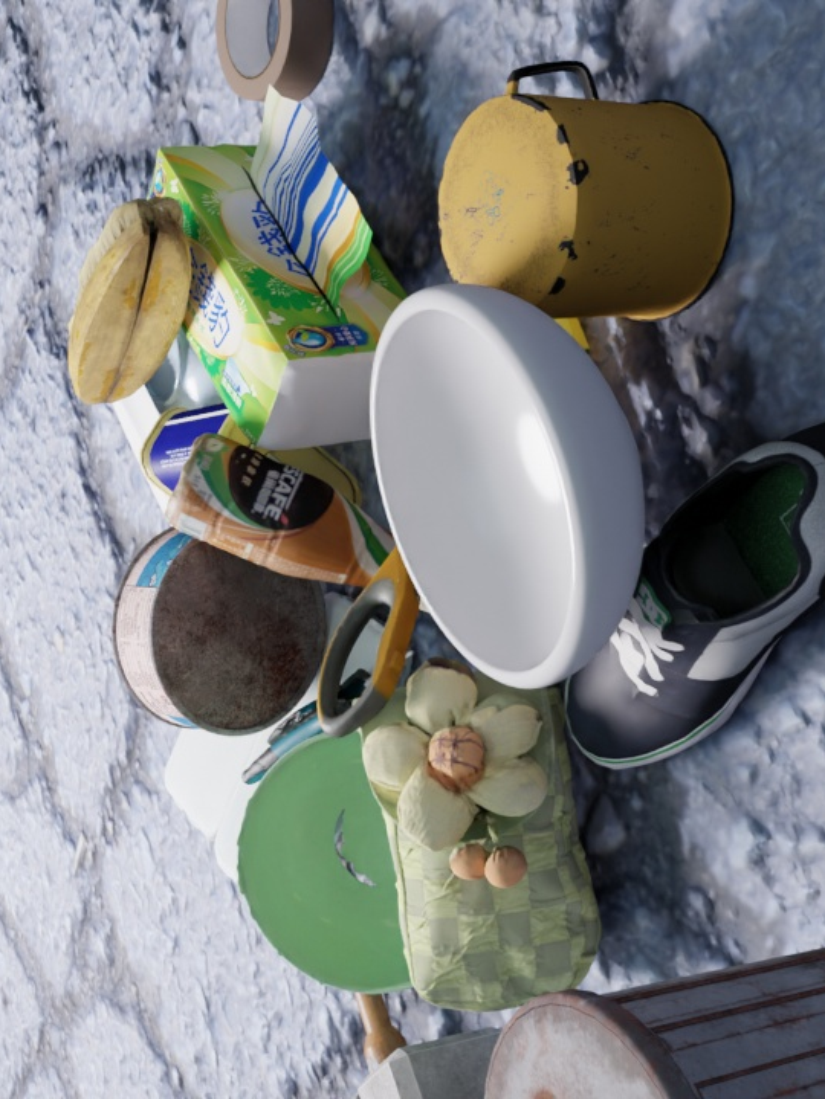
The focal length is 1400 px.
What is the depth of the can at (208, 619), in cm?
85.4
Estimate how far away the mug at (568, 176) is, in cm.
63.3
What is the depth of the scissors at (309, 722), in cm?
84.7
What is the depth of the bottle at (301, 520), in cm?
79.9
